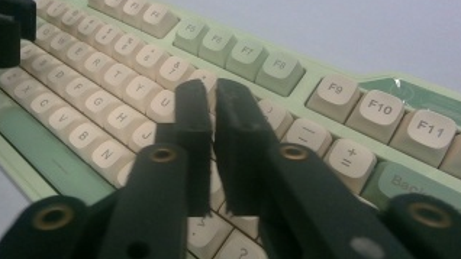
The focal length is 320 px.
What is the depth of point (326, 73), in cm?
15.6
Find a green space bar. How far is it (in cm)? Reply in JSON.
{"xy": [73, 177], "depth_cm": 14.8}
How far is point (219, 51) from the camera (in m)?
0.168
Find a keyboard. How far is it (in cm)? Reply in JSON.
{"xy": [61, 113], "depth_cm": 17.1}
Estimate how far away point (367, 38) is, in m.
0.205
